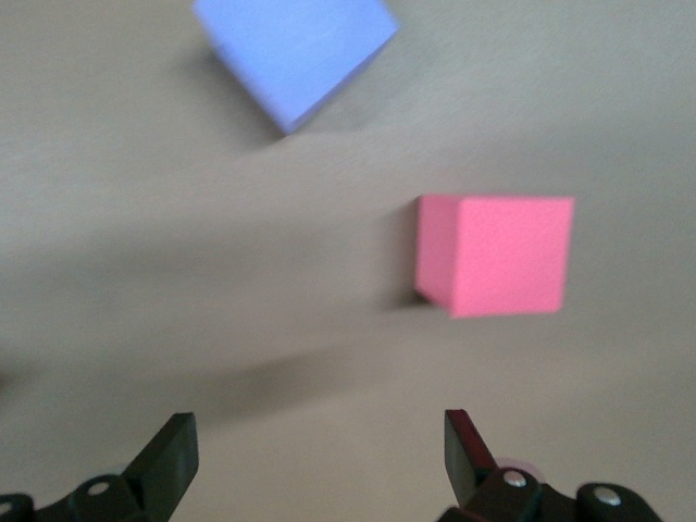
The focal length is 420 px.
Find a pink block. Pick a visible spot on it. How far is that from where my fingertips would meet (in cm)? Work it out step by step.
Where the fingertips would meet: at (323, 415), depth: about 16.4 cm
Pink block: at (492, 250), depth: about 20.8 cm
Forward = object depth - fingertip depth = 20.8 - 16.4 = 4.4 cm
Right of the fingertips: about 8.1 cm
Down from the fingertips: about -6.6 cm
Distance = sqrt(forward^2 + right^2 + down^2) = sqrt(4.4^2 + 8.1^2 + (-6.6)^2) = 11.3 cm
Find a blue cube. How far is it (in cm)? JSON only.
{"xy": [294, 51], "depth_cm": 17.4}
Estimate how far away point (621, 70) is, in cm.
26.0
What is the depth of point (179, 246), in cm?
24.2
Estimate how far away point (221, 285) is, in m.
0.250
